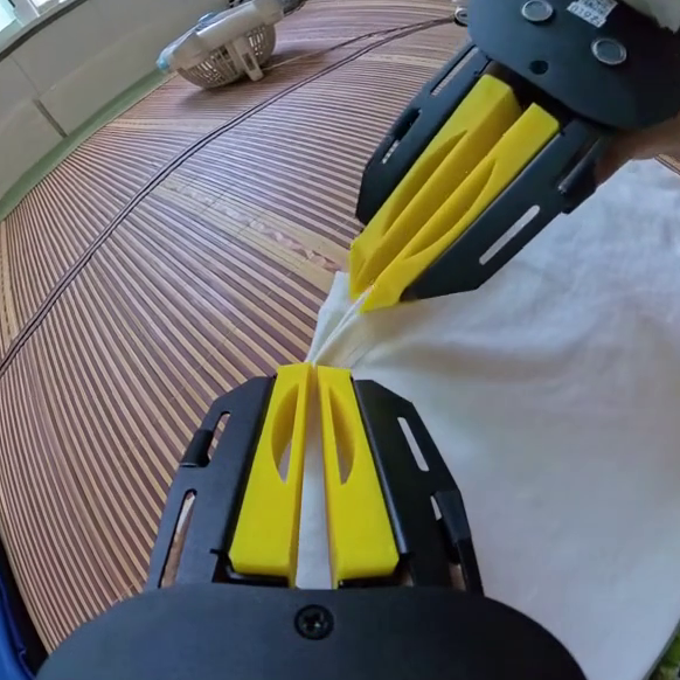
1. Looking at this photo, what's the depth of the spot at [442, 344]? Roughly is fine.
0.23 m
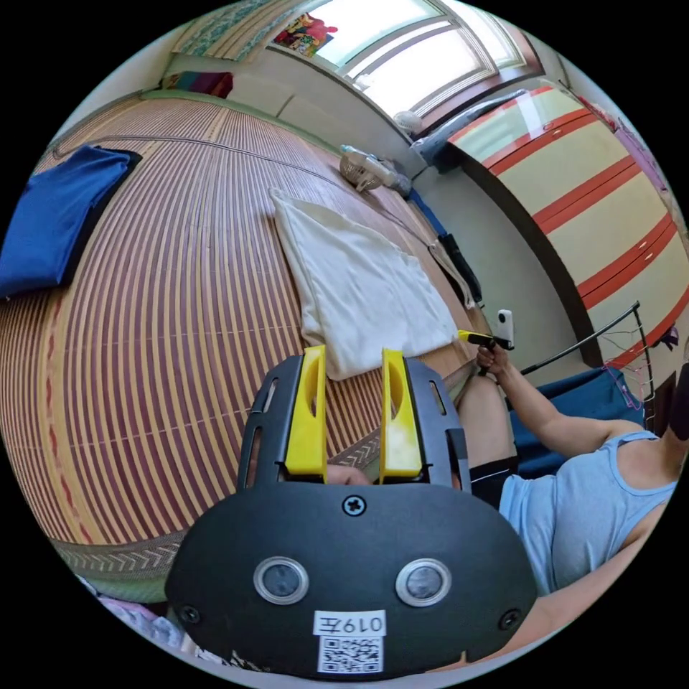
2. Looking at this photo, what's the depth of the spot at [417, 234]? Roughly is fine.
1.13 m
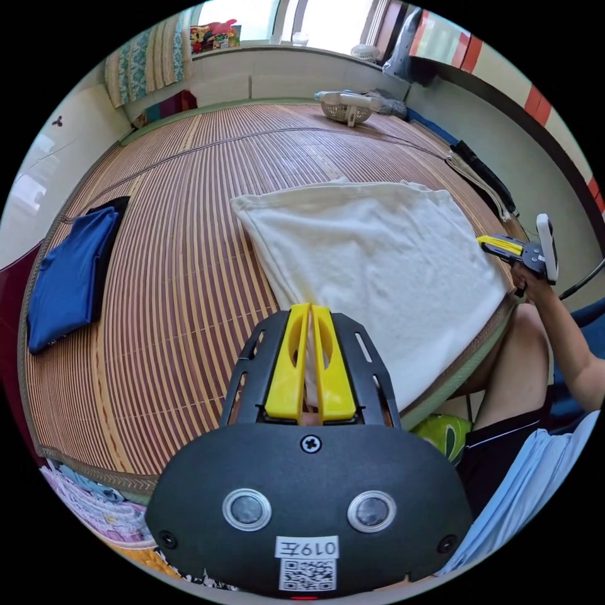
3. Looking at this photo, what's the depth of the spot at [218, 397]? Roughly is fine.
0.18 m
